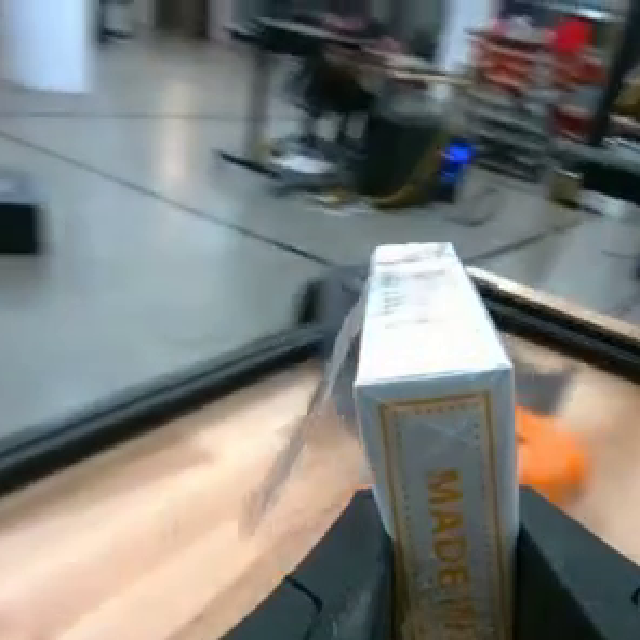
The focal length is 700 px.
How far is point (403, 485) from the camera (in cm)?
8.5
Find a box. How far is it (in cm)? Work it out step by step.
Pixel: (435, 381)
Edge pixels: (381, 511), (517, 506)
Span in the image = sqrt((517 - 381)^2 + (511 - 506)^2) = 136 px
Real span ≈ 1.7 cm
Depth = focal length * real span / span in the image = 700 * 1.7 / 136 = 8.8 cm
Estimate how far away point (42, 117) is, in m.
4.754
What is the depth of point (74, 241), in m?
3.055
